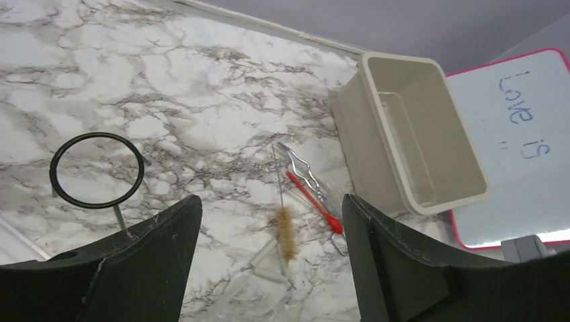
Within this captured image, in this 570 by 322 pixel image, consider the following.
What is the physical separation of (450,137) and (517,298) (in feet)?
1.973

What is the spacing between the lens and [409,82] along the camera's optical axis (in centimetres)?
62.7

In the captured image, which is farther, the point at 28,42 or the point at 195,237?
the point at 28,42

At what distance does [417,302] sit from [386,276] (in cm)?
2.0

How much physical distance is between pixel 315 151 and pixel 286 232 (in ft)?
0.582

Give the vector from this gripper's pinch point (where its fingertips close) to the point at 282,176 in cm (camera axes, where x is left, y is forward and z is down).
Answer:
(0.2, 37.0, 0.2)

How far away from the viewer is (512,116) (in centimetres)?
63.6

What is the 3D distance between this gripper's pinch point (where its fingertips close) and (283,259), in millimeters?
340

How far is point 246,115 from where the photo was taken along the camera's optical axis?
528 millimetres

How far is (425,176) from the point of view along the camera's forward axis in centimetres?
62.0

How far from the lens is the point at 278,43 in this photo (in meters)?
0.620

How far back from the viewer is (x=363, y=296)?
4.49 inches

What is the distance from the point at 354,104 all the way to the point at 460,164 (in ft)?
0.781

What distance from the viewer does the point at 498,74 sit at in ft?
2.213

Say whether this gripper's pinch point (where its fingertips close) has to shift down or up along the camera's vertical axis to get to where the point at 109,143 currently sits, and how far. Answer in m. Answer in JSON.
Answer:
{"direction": "up", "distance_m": 0.049}

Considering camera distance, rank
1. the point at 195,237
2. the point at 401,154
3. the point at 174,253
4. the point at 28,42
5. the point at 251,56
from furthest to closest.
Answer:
the point at 401,154 > the point at 251,56 > the point at 28,42 > the point at 195,237 > the point at 174,253

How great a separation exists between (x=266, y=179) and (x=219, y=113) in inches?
5.60

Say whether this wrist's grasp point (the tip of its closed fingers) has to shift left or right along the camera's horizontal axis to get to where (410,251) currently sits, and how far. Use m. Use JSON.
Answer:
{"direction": "right", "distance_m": 0.040}

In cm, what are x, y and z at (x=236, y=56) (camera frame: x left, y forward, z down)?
(10.0, 56.3, -21.0)

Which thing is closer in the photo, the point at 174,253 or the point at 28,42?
the point at 174,253

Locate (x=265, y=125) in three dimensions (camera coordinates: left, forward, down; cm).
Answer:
(4.0, 53.8, -7.3)

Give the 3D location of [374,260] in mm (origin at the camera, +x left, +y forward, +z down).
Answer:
(-30, 101, 33)

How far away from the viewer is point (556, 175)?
573 millimetres

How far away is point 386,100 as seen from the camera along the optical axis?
2.200 feet

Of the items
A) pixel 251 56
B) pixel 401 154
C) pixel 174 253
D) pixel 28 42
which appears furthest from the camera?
pixel 401 154

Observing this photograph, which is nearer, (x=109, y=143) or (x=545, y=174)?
(x=109, y=143)

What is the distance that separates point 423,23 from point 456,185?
0.391m
